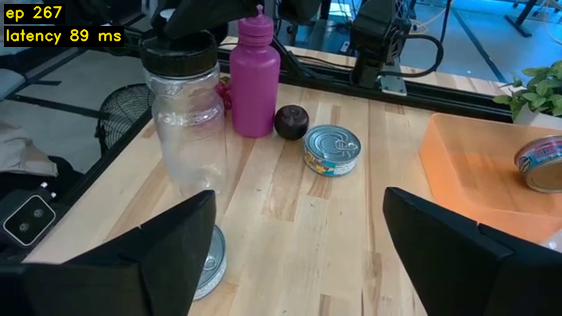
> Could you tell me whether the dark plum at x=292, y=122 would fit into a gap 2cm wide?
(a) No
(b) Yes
a
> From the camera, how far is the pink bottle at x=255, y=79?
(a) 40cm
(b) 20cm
a
